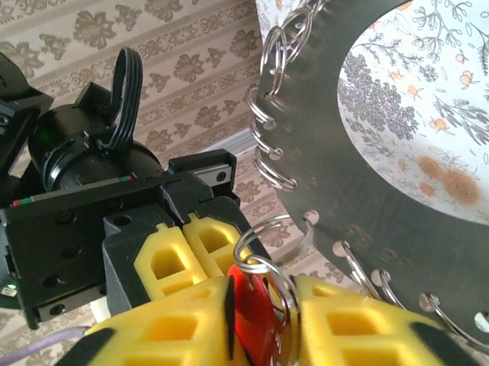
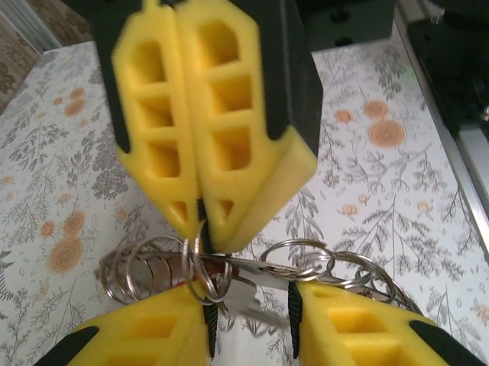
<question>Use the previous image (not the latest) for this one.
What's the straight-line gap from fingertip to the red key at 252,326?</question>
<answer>It's 1.0 cm.</answer>
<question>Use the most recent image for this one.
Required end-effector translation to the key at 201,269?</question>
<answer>Shift 1.4 cm left, 1.8 cm up and 1.0 cm back.</answer>
